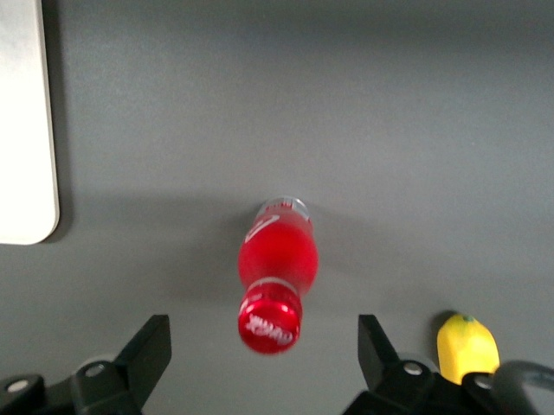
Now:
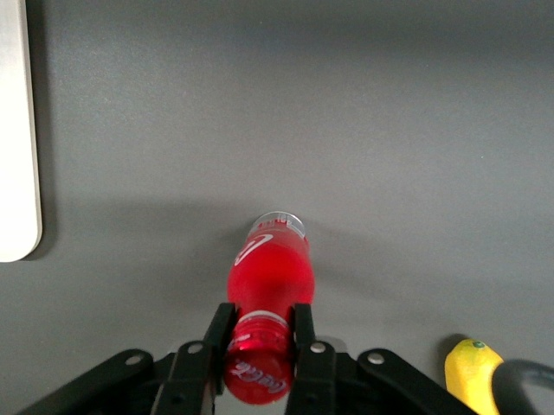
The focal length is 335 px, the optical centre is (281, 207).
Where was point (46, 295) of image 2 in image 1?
[63, 276]
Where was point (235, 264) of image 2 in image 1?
[245, 241]
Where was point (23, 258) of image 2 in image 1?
[42, 242]
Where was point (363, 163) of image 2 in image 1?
[361, 150]
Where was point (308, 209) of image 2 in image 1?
[309, 193]
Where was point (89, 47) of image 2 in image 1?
[101, 40]
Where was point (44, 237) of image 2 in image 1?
[61, 222]
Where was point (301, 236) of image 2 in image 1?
[306, 218]
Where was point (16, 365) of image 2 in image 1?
[37, 341]
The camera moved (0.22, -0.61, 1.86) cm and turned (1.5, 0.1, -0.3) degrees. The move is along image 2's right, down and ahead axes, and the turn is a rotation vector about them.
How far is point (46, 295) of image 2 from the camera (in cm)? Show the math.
Same point in image 1: (63, 276)
Lens distortion: small
Corrected for the turn = (63, 276) rotated by (-1.5, -0.1, 0.3) degrees = (61, 284)
Disparity in x = 61 - 46 = 15 px
Pixels from centre = 61 - 281 = -220 px
Depth = (focal length * move right - pixels from centre * move ahead) / disparity = (335 * 0.22 - (-220) * 1.86) / 15 = (73.7 - (-409.2)) / 15 = 482.9 / 15 = 32.2 cm
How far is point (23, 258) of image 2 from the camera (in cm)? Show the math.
Same point in image 1: (42, 242)
Lens distortion: small
Corrected for the turn = (42, 242) rotated by (-1.5, -0.1, 0.3) degrees = (40, 250)
Disparity in x = 40 - 23 = 17 px
Pixels from centre = 40 - 281 = -241 px
Depth = (focal length * move right - pixels from centre * move ahead) / disparity = (335 * 0.22 - (-241) * 1.86) / 17 = (73.7 - (-448.26)) / 17 = 521.96 / 17 = 30.7 cm
